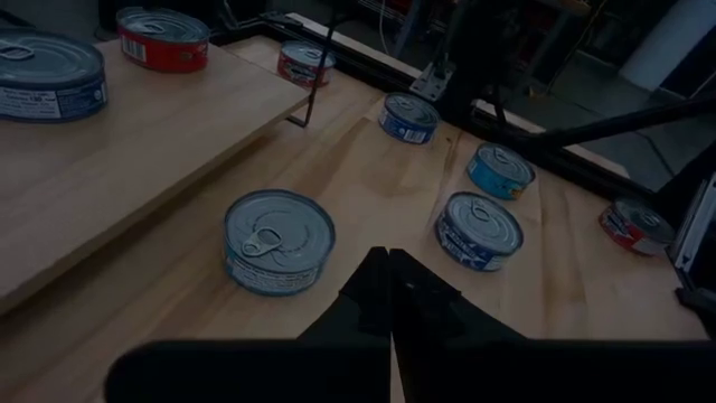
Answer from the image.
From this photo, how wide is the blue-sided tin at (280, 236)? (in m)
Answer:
0.08 m.
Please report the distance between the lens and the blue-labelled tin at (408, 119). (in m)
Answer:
0.50 m.
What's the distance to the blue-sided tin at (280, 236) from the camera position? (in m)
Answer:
0.27 m.
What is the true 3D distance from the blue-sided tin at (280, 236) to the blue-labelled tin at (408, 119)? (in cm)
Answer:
29 cm.
